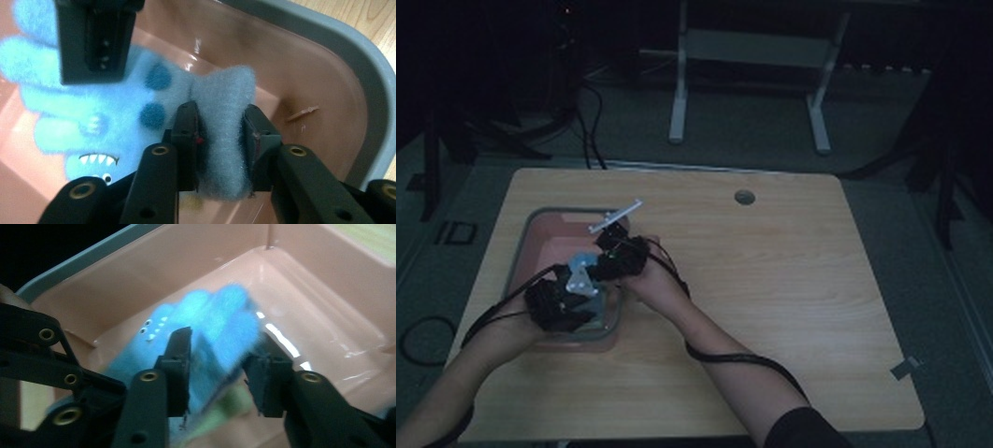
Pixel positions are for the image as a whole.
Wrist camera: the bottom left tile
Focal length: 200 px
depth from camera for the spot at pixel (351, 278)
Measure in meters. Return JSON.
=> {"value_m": 0.164}
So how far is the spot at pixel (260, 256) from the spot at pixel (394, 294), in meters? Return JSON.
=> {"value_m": 0.124}
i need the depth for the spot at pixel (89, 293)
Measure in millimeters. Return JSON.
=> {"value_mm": 184}
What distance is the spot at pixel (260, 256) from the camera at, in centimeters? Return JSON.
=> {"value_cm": 22.6}
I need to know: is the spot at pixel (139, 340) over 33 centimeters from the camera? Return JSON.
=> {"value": false}
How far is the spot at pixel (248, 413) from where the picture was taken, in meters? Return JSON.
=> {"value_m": 0.160}
